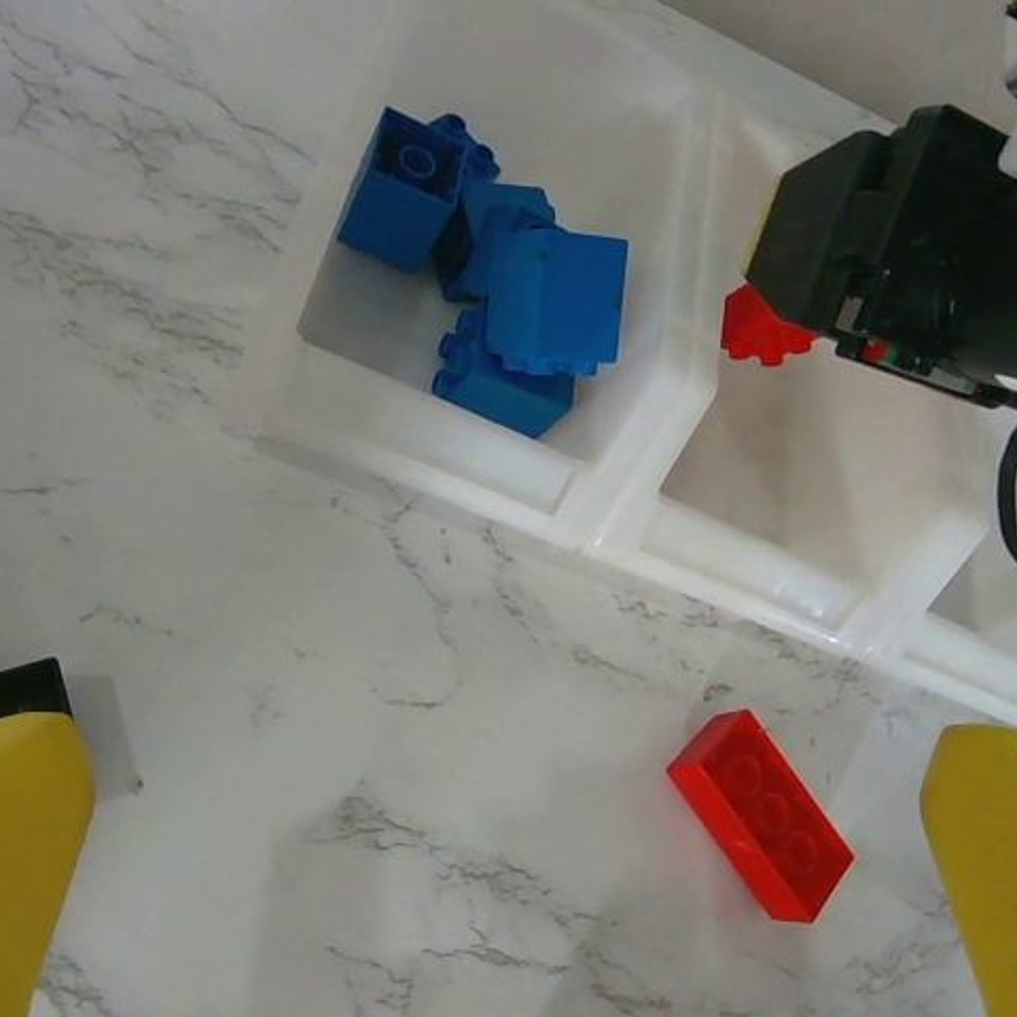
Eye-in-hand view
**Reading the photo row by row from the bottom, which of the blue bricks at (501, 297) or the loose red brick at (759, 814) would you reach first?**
the loose red brick

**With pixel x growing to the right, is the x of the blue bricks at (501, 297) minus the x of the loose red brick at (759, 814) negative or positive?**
negative

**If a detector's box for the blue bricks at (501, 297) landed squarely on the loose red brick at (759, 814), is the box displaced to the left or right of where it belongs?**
right

